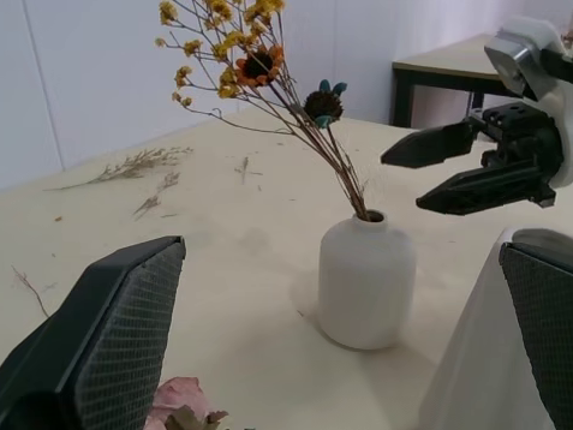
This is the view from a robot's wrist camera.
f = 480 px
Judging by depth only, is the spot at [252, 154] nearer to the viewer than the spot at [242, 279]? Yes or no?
no

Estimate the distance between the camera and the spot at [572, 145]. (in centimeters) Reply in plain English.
28.4 cm or so.

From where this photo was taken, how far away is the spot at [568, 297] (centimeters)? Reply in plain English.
The camera is 7.6 cm from the spot at [568, 297].

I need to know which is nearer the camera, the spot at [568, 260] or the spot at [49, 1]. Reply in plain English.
The spot at [568, 260] is nearer the lens.

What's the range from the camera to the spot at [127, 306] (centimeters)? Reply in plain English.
The camera is 7.5 cm from the spot at [127, 306].

